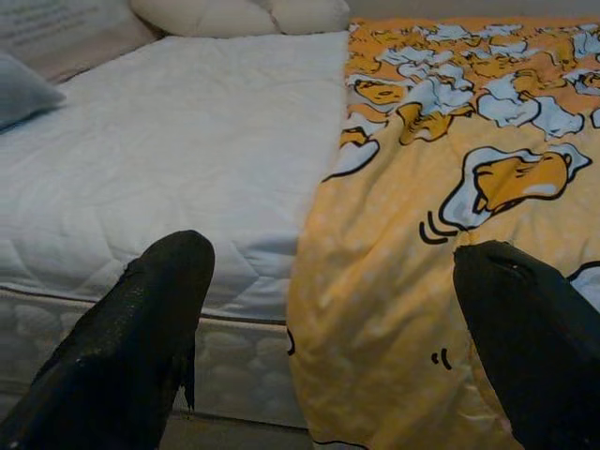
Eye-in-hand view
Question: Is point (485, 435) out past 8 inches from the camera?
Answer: Yes

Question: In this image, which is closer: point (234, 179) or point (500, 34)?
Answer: Point (234, 179)

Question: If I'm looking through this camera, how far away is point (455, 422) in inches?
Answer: About 17.0 inches

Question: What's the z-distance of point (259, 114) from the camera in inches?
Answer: About 28.5 inches

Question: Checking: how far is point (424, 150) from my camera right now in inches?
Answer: About 21.3 inches

